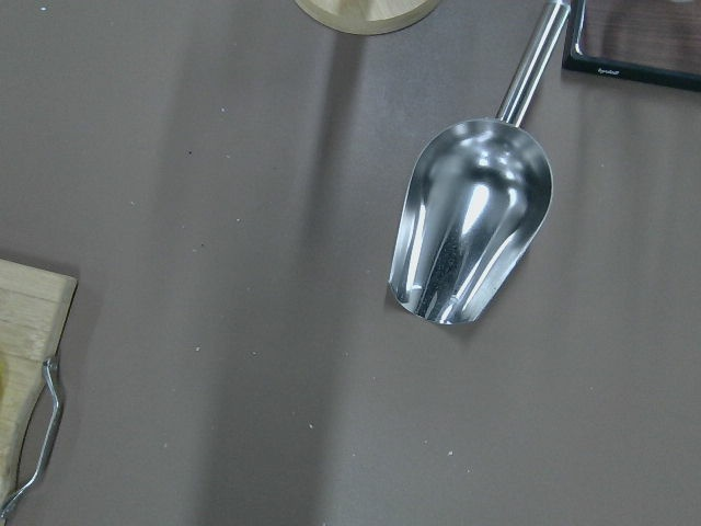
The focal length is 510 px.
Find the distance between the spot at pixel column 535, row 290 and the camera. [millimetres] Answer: Around 381 mm.
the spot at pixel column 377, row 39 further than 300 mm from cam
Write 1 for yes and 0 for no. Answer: 1
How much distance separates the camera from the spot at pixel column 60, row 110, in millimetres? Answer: Around 413 mm.
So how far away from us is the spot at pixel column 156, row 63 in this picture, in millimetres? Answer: Around 416 mm.
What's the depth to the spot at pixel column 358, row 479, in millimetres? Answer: Around 367 mm.
